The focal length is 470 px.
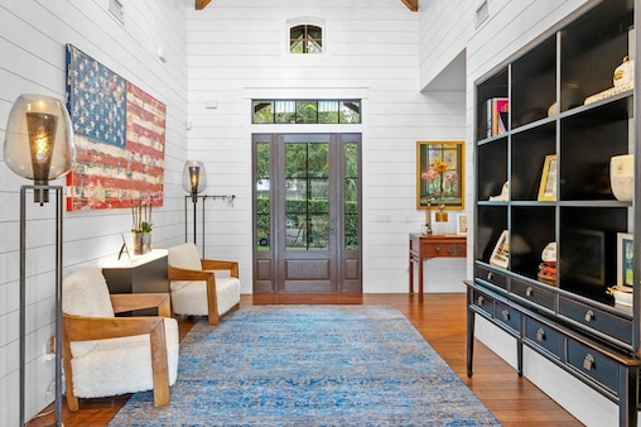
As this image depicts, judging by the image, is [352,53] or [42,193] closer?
[42,193]

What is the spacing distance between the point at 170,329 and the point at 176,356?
7.7 inches

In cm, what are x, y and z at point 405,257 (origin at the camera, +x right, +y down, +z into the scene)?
(117, 60, 648)

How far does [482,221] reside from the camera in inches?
129

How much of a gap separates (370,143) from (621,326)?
15.8ft

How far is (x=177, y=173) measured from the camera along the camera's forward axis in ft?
19.2

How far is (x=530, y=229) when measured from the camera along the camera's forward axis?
9.29ft

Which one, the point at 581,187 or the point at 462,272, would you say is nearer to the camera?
the point at 581,187

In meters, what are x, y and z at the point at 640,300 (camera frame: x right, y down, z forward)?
(1.14, 0.31, 1.71)

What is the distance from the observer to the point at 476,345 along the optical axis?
422cm

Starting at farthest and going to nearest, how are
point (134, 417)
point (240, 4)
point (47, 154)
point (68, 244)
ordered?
point (240, 4), point (68, 244), point (134, 417), point (47, 154)

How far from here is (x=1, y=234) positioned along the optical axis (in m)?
2.47

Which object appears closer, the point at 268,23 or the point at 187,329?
the point at 187,329

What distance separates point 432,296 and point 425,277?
301 mm

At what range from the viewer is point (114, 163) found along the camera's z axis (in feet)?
12.8

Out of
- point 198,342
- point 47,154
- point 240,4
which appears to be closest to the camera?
point 47,154

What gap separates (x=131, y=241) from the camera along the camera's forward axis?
427 centimetres

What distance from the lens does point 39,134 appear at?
211cm

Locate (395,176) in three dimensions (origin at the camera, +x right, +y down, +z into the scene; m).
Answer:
(1.03, -0.52, 6.45)

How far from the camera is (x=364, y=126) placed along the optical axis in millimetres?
6418

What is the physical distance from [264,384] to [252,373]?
0.79 ft

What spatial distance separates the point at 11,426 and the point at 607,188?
3.44 m

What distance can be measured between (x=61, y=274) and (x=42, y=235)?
722 millimetres
